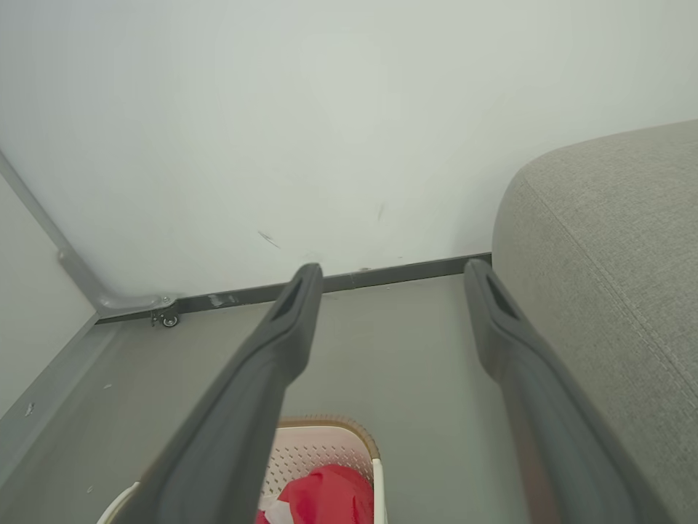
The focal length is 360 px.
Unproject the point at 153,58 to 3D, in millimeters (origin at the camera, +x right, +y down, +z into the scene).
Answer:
(-347, -362, 684)

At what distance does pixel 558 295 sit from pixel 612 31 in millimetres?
505

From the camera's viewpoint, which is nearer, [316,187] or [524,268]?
[524,268]

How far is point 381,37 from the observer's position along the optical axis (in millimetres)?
612

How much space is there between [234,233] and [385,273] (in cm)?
37.0

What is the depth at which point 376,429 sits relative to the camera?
0.594m

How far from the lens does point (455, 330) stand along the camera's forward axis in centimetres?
72.8

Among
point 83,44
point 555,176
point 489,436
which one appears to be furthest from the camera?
point 83,44

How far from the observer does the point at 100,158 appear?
80.4cm

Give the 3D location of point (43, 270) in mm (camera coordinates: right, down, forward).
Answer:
(-706, 20, 862)

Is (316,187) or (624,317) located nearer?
(624,317)

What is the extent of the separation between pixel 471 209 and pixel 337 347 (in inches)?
16.27

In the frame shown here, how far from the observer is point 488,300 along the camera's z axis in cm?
9.4

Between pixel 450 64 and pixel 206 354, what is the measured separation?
785 millimetres

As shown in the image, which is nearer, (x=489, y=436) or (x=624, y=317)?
(x=624, y=317)

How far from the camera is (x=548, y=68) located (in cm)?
59.7

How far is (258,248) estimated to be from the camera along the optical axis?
34.84 inches

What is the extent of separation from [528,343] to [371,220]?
0.737 metres

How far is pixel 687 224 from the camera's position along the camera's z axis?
263 millimetres

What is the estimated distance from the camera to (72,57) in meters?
0.702

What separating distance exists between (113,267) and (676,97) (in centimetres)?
126.9

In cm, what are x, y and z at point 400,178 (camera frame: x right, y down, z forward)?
(10.8, -17.0, 74.4)

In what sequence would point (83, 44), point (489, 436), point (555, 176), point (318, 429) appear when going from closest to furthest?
point (555, 176)
point (318, 429)
point (489, 436)
point (83, 44)
